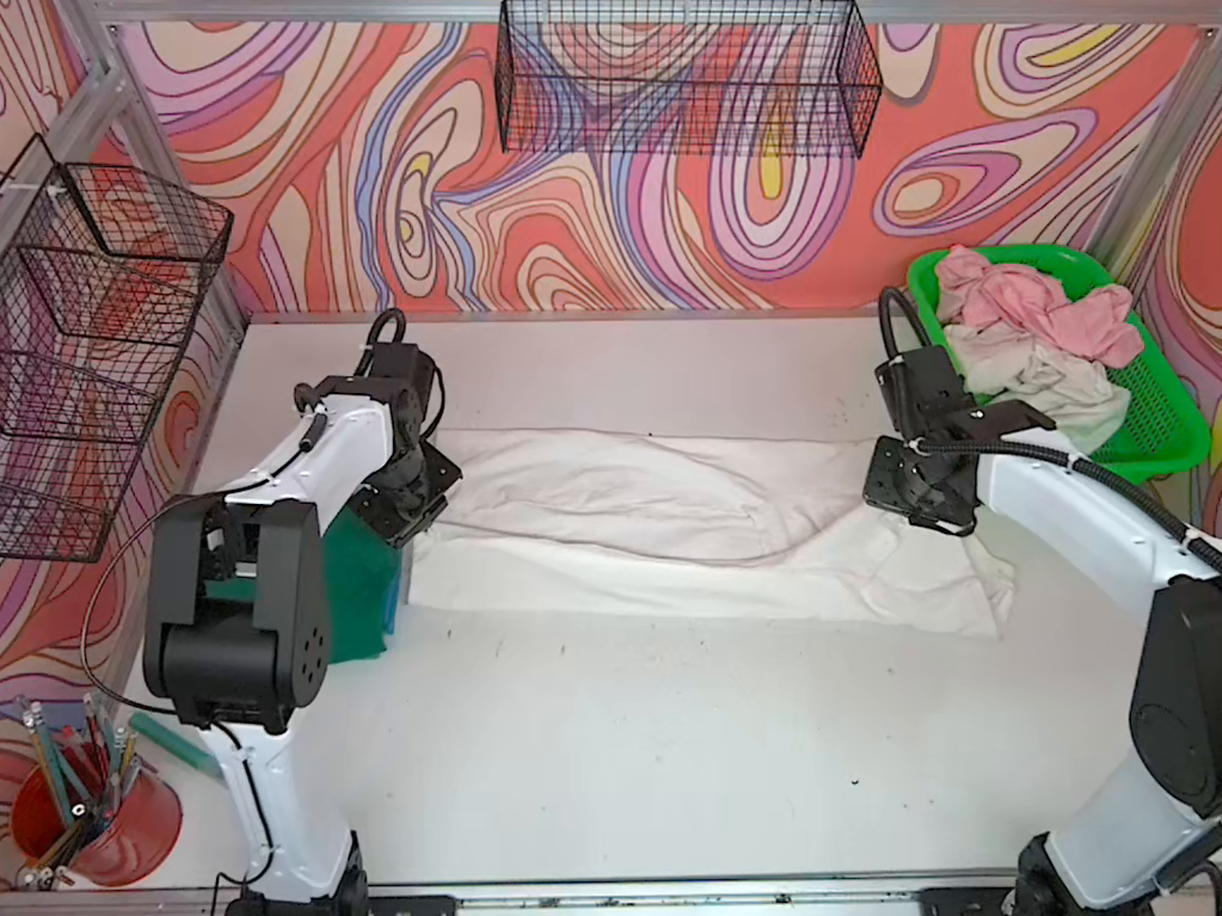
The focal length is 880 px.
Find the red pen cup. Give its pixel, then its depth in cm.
(133, 844), 78.6 cm
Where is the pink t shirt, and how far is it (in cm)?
(1098, 324), 112.8 cm
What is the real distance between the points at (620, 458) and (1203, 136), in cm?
77.9
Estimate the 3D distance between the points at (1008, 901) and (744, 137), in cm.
85.3
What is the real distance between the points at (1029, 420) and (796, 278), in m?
0.611
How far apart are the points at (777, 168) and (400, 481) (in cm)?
63.1
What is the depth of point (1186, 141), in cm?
104.4
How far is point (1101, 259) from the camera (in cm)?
119.2
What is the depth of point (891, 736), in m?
0.870
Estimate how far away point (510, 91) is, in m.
0.942
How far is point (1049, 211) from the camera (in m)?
1.168
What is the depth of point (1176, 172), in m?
1.069
